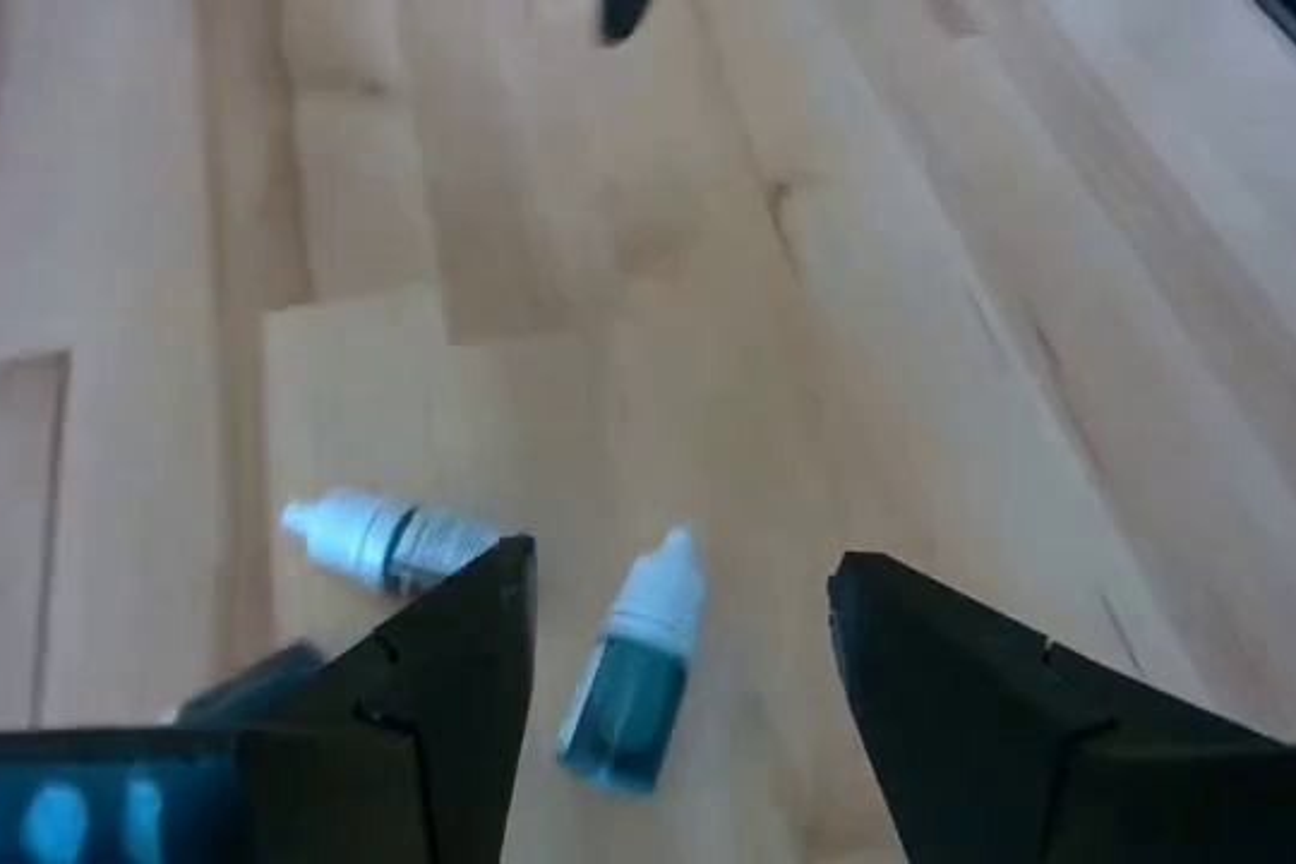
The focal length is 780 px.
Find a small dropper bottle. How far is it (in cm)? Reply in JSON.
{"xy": [618, 730], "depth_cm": 13.5}
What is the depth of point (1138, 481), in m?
0.17
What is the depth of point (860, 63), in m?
0.23
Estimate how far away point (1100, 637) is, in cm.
15.7
